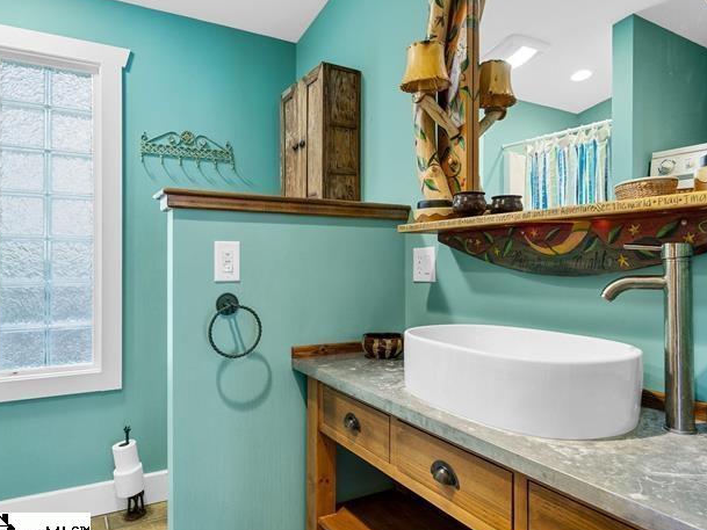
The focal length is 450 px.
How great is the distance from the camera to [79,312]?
2.27m

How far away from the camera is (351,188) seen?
2078 mm

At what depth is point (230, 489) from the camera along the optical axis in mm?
1404

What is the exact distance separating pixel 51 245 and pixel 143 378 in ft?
2.65

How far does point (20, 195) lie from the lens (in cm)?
217

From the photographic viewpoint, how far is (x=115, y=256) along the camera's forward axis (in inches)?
90.3

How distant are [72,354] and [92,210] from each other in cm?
73

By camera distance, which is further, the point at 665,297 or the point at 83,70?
the point at 83,70

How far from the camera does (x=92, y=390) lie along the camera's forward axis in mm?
2248

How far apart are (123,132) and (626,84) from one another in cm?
225

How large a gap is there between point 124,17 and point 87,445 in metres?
2.19

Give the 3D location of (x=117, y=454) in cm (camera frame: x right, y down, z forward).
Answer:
(-115, 92, 220)

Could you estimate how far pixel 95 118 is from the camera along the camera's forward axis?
7.52 feet

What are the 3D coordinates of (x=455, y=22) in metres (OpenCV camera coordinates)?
(0.31, -0.74, 1.39)

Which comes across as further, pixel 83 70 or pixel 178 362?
pixel 83 70

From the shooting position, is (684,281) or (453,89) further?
(453,89)

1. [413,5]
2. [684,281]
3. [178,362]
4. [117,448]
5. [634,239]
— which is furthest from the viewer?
[117,448]

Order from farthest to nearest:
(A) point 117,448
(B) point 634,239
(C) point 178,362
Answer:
(A) point 117,448 > (C) point 178,362 > (B) point 634,239

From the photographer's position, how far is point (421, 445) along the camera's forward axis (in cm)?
99

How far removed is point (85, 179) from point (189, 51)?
0.90 m

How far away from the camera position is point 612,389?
0.76 m

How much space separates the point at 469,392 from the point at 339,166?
55.1 inches

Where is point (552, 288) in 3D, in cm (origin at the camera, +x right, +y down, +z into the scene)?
(51, 6, 116)
